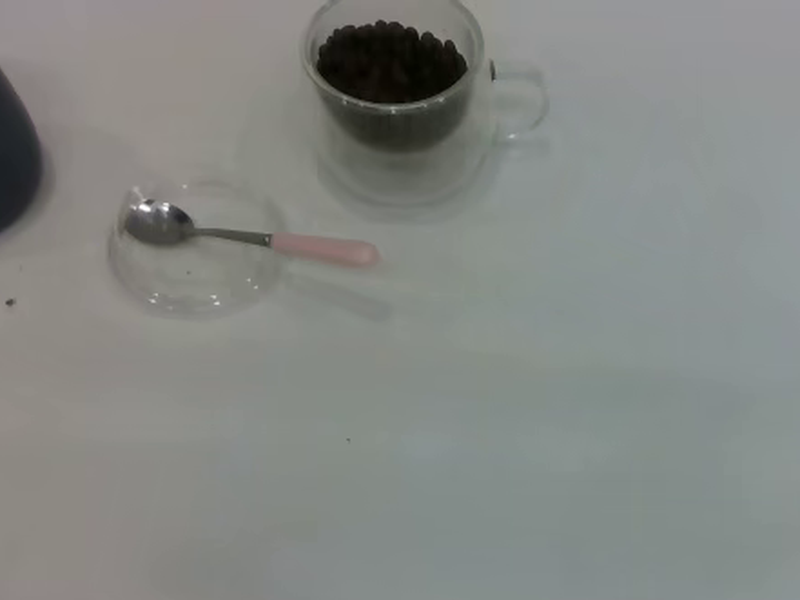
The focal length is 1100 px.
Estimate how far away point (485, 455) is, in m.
0.515
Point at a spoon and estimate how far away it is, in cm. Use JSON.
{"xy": [153, 222], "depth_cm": 56.3}
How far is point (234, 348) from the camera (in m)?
0.534
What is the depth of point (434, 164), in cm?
59.3
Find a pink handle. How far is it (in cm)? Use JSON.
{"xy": [338, 252], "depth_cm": 56.1}
